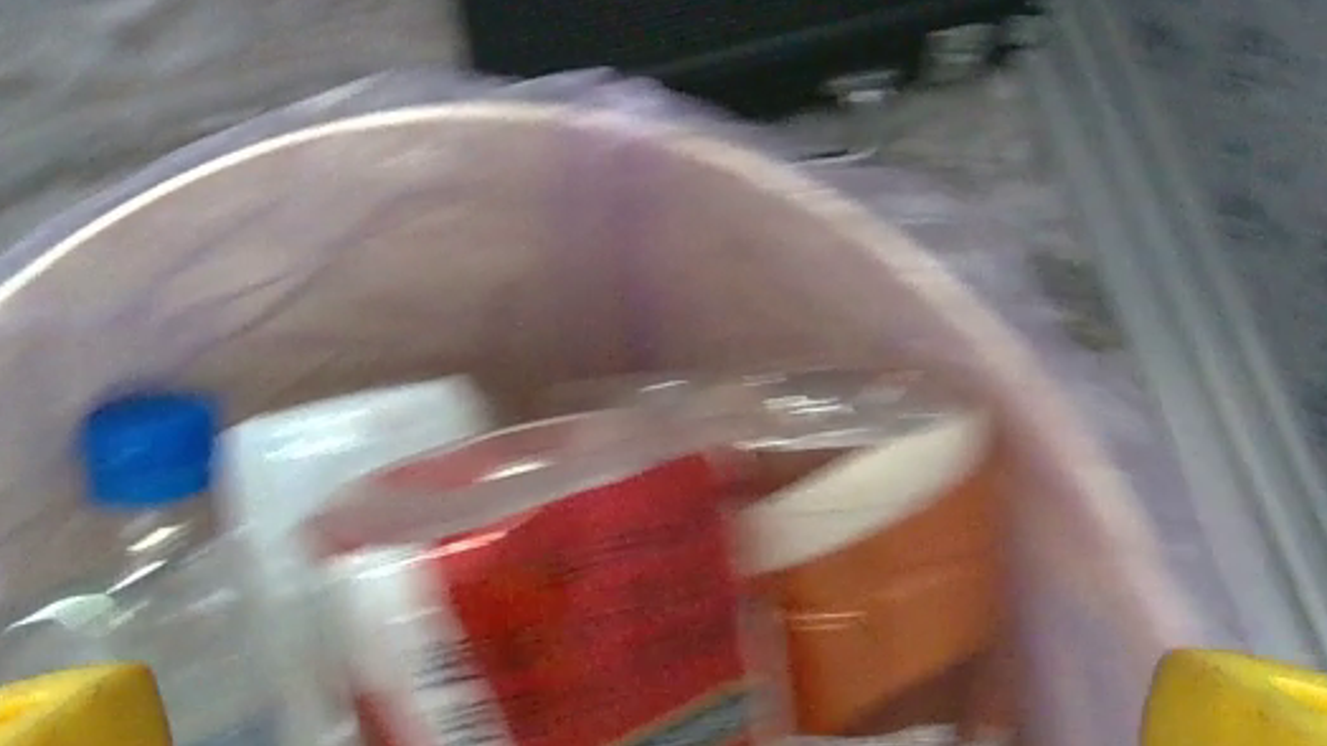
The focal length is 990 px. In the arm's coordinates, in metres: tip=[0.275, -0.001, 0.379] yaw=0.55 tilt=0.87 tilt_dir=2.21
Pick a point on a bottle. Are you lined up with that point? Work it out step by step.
Bottle: at (201, 615)
Spot straight below the gripper: (697, 729)
Offset right in the picture ≈ -0.109 m
Offset up in the picture ≈ 0.027 m
Picture right, in the arm's axes = (cos(yaw), sin(yaw)) = (cos(0.55), sin(0.55)) = (0.853, 0.523)
Picture up, in the arm's axes = (-sin(yaw), cos(yaw)) = (-0.523, 0.853)
Move = offset right × picture right + offset up × picture up = -0.109 × (0.853, 0.523) + 0.027 × (-0.523, 0.853) = (-0.107, -0.034) m
Target = tip + move = (0.275, -0.001) + (-0.107, -0.034) = (0.168, -0.035) m
Length of the move = √((-0.107)² + (-0.034)²) = 0.112 m
Lined up (within 0.02 m)? 0.112 ≥ 0.02, so no
